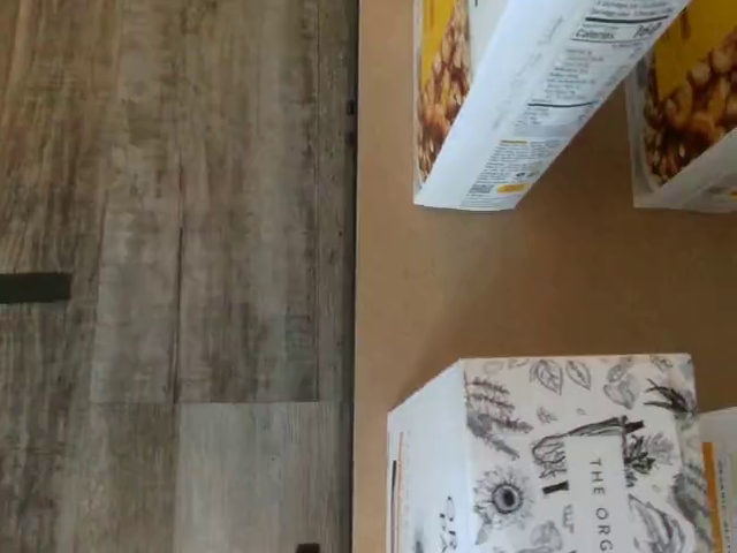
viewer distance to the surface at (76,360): 416 millimetres.
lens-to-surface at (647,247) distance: 396 millimetres.
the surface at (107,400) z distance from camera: 412 millimetres.
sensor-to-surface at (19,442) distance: 402 millimetres.
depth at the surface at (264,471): 413 millimetres.
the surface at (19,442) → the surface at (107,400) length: 53 millimetres.
